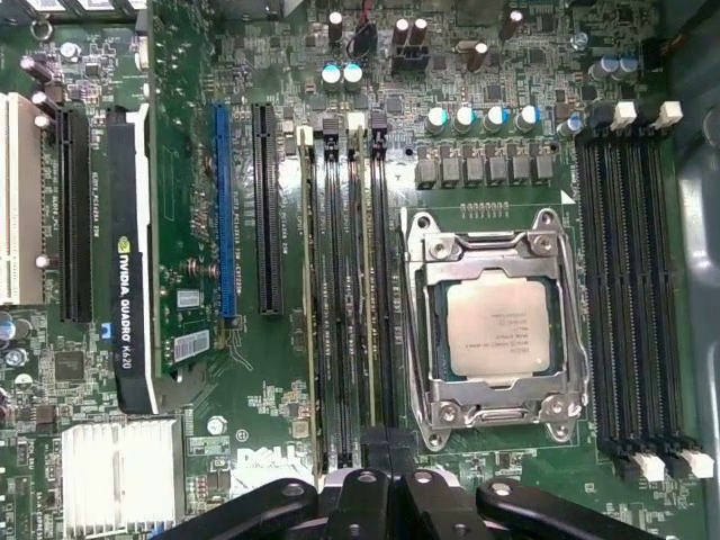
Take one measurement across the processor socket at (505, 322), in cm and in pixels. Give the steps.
True size ≈ 7.6 cm
Opposite edges: (404, 330), (578, 318)
Size in pixels = √((578 - 404)² + (330 - 318)²) = 174 px
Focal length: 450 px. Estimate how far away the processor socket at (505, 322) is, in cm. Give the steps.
Depth = focal length · true size / size in pixels = 450 · 7.6 / 174 = 19.7 cm
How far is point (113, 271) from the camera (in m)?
0.123
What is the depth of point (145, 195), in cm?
12.4
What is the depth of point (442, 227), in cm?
19.7
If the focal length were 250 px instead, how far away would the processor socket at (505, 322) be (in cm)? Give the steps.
Depth = focal length · true size / size in pixels = 250 · 7.6 / 174 = 10.9 cm
